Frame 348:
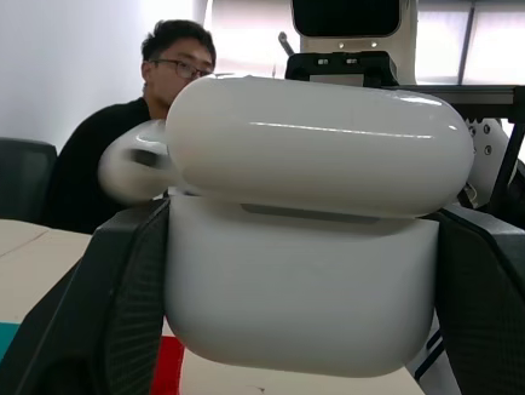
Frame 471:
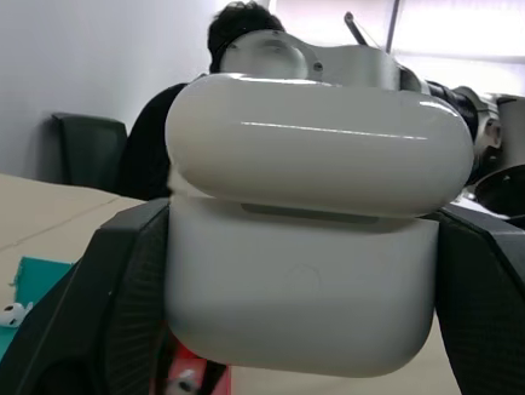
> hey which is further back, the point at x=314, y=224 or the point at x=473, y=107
The point at x=473, y=107 is further.
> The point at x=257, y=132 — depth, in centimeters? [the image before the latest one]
It's about 7.8 cm away.
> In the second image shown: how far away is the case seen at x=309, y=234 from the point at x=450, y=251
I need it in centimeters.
Looks like 2.5 cm.
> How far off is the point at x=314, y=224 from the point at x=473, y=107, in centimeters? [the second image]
Somewhere around 25.7 cm.
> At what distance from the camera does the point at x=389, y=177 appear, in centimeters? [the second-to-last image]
About 7.8 cm.
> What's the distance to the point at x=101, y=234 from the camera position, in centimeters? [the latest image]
Maybe 7.6 cm.
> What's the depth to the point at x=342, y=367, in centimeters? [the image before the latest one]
Approximately 8.5 cm.
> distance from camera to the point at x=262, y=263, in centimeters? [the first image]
Roughly 8.4 cm from the viewpoint.
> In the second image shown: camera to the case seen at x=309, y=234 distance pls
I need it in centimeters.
Around 8.4 cm.
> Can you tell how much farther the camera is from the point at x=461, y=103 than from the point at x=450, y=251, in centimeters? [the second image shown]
21.2 cm farther.
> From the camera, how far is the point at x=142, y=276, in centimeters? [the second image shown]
About 7.4 cm from the camera.
